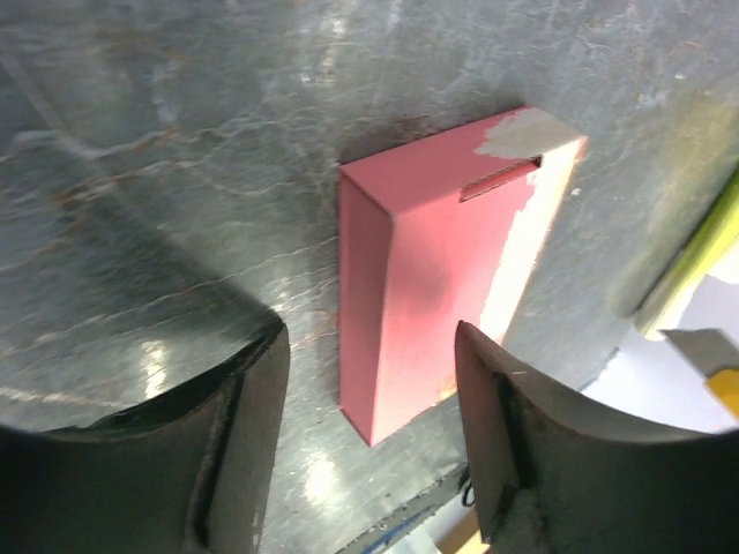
measured depth of pixel (172,524) ... 0.07 metres
pixel (296,270)-pixel (562,379) closer to camera ... Pixel (296,270)
estimated 3D distance, pixel (162,404) to pixel (562,379) ... 0.58 metres
pixel (346,245) depth from viewpoint ... 0.14 metres
3D dist pixel (172,524) to pixel (159,147) ... 0.07 metres
pixel (159,147) distance to camera ... 0.09 metres
